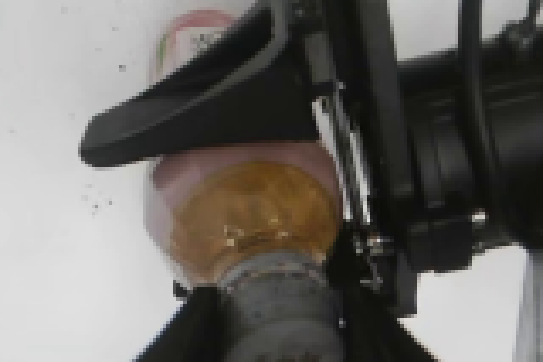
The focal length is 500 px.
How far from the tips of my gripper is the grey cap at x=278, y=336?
1.4 centimeters.
